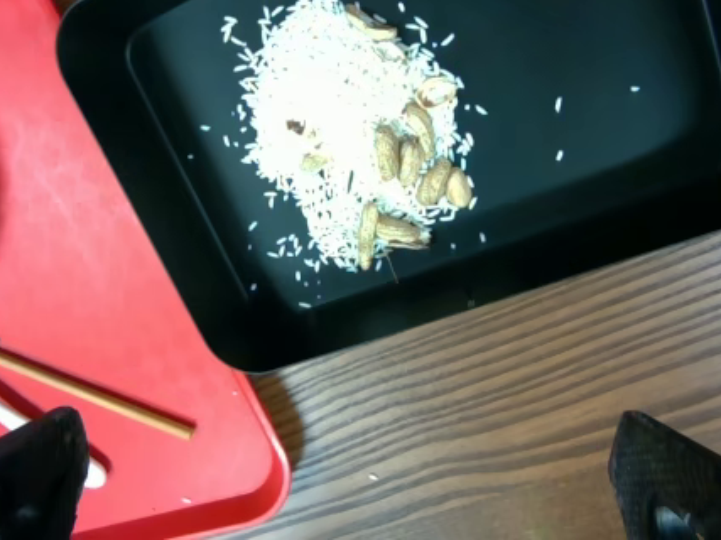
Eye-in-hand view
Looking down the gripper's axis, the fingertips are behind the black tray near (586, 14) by 18.0 cm.
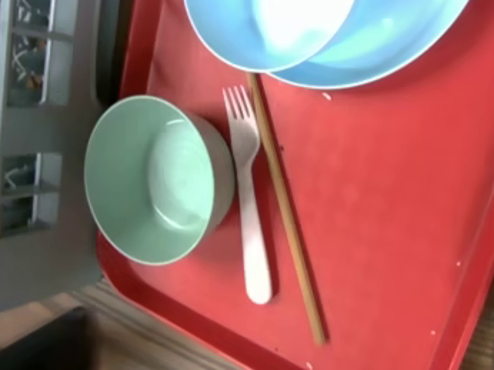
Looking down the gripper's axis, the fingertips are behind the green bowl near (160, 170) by 26.4 cm.
